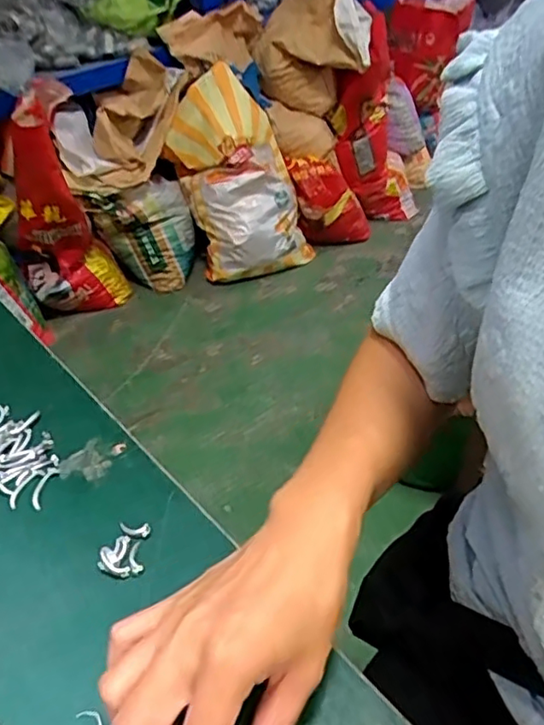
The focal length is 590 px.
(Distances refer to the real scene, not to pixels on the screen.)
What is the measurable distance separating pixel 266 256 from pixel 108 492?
155.6cm

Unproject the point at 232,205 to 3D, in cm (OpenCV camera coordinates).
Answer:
(-11.9, -47.5, 180.8)

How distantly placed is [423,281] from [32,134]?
4.532ft

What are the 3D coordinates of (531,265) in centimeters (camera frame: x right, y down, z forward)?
(10.6, -4.0, 24.3)

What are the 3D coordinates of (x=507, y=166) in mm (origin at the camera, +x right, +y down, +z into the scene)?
(99, -82, 250)

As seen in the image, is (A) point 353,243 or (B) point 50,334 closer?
(B) point 50,334

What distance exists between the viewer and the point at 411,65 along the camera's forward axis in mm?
2190

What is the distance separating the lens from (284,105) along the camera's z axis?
1825mm

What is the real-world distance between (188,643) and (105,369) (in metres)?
1.41

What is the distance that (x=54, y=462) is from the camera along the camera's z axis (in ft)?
1.32

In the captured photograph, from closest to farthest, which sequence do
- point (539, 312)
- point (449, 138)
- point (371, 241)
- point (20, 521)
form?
point (539, 312) → point (449, 138) → point (20, 521) → point (371, 241)

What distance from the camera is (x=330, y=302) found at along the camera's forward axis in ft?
5.87

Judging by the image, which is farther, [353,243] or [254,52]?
[353,243]

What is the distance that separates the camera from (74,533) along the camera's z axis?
0.36 meters

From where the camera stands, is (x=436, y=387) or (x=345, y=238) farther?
(x=345, y=238)

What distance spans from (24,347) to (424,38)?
217.9 cm

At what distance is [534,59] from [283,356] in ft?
4.51

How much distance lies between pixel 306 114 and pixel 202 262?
0.56m

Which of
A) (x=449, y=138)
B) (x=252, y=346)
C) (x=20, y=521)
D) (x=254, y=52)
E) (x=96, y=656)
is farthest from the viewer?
(x=254, y=52)

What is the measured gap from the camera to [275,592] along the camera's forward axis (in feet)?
0.84

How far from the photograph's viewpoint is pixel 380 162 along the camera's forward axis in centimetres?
203.5

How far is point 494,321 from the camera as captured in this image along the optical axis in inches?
10.27

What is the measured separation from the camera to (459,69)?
0.28 m
